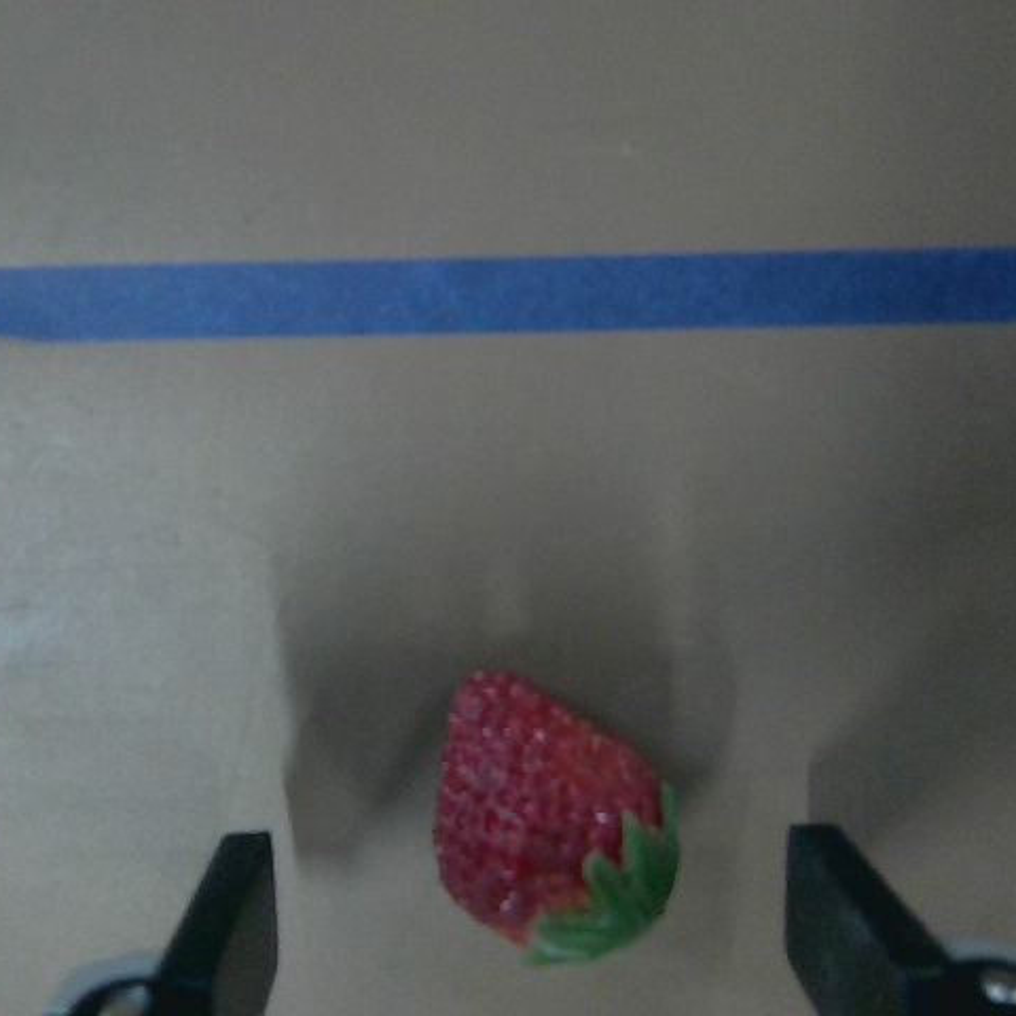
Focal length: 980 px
I'm about to grab the strawberry. How wide is it, in centimetres? Tell me briefly. The breadth of the strawberry is about 3.5 cm.
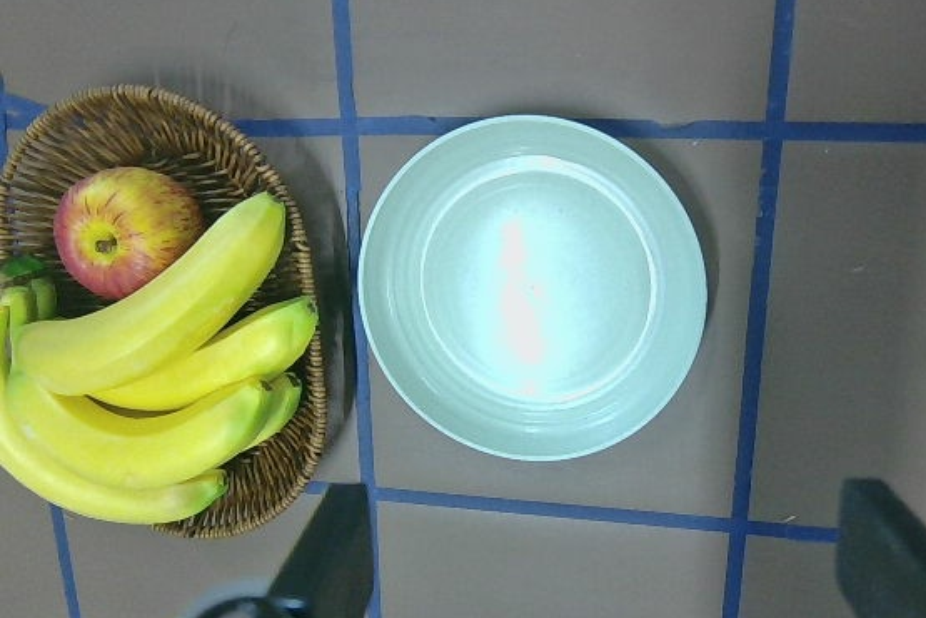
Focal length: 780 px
I'm about to grab the plate at (531, 284). How wide is it, in centimetres? Tell me briefly. The breadth of the plate at (531, 284) is about 19.7 cm.
